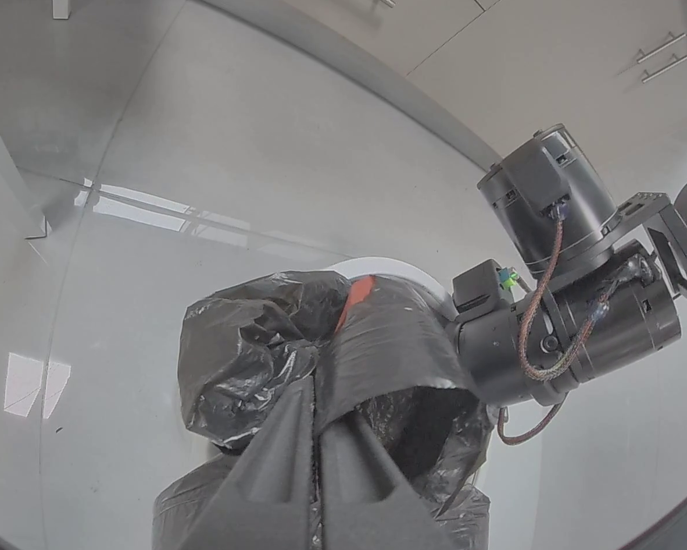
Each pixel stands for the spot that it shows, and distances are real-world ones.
pixel <322, 148> / pixel <299, 118> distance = 2.8 inches
pixel <168, 270> to pixel <256, 251> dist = 5.0 inches
distance camera to pixel <299, 186> = 19.0 inches
distance camera to pixel <322, 148> = 21.0 inches
